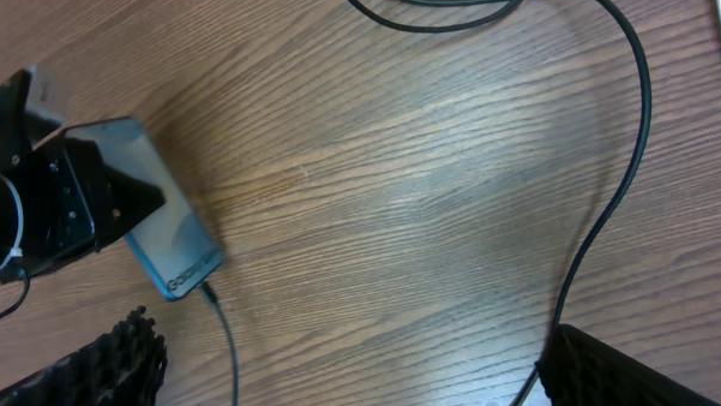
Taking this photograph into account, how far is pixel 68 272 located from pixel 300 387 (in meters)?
0.32

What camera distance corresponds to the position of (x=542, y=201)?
304 mm

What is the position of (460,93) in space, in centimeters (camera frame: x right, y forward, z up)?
(8.1, 31.6, 9.0)

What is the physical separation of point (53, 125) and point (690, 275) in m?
0.46

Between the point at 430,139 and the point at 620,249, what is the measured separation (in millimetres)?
167

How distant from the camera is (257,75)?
14.49 inches

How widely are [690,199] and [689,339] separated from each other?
0.10 m

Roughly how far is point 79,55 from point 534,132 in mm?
483

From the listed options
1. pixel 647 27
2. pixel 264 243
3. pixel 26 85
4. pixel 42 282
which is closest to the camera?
pixel 26 85

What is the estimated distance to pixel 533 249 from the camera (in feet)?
1.01

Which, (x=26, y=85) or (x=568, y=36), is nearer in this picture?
(x=26, y=85)

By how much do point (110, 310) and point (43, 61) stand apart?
0.986 ft

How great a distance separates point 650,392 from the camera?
0.06 meters

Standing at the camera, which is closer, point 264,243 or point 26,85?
point 26,85

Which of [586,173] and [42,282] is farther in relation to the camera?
[42,282]

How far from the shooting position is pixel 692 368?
28.3cm

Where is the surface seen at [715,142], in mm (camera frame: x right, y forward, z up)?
(248, 269, 42)

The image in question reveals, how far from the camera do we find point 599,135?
289mm

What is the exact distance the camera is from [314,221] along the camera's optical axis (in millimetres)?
362

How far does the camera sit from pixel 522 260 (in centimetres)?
31.2

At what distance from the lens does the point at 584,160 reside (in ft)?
0.96

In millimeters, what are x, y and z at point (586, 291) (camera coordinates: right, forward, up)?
(175, 300, -68)

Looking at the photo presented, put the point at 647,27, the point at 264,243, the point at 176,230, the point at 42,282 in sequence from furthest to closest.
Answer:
the point at 42,282 > the point at 264,243 > the point at 176,230 > the point at 647,27
